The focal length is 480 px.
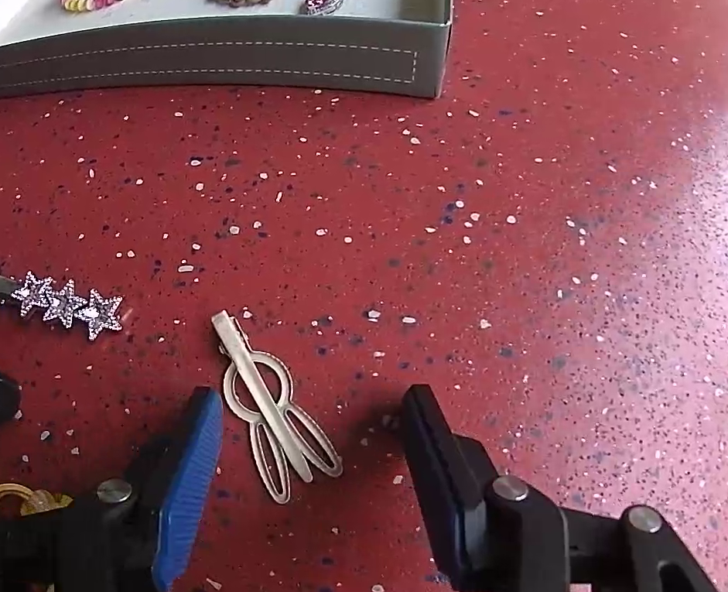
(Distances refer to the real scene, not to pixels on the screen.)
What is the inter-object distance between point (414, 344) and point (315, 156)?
76 millimetres

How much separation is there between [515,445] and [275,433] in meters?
0.07

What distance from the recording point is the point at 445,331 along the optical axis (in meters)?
0.14

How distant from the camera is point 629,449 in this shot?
0.414 ft

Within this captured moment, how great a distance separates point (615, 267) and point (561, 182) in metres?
0.04

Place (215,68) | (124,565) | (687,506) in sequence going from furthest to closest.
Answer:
1. (215,68)
2. (687,506)
3. (124,565)

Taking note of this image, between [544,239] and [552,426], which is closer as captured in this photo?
[552,426]

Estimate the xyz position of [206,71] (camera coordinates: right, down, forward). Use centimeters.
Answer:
(-6.3, -9.2, 17.2)

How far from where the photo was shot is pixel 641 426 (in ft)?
0.42

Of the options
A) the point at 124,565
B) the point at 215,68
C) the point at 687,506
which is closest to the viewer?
the point at 124,565

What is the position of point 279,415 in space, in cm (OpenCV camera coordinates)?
(-2.3, 3.3, 12.8)

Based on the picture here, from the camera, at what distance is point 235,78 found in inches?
6.92

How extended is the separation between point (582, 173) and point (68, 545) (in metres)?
0.19

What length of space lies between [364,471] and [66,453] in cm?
9.2

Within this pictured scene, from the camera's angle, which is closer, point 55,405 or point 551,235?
point 55,405

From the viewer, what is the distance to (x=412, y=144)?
0.553 feet

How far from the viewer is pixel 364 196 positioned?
0.16 m

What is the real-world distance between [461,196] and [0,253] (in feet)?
0.59

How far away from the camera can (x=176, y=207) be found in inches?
6.16

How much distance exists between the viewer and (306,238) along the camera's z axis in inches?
5.99

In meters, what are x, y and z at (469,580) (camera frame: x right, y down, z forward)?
(0.018, 0.046, 0.066)

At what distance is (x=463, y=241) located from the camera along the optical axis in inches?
6.01

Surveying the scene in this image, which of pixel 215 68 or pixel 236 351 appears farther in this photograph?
pixel 215 68
